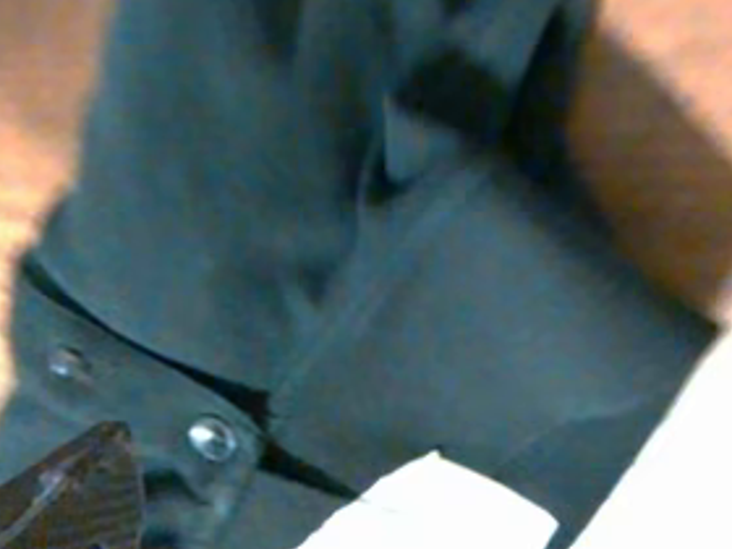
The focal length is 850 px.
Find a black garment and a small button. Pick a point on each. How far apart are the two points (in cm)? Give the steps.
Black garment: pixel (328, 294), depth ≈ 20.6 cm
Small button: pixel (213, 440), depth ≈ 21.5 cm
Difference across the image ≈ 4.9 cm
Depth difference = 21.5 - 20.6 = 0.9 cm
Total distance = √(difference across the image² + depth difference²) = √(4.9² + 0.9²) = 5.0 cm
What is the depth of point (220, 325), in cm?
21.2
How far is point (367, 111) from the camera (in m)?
0.211
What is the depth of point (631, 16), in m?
0.228
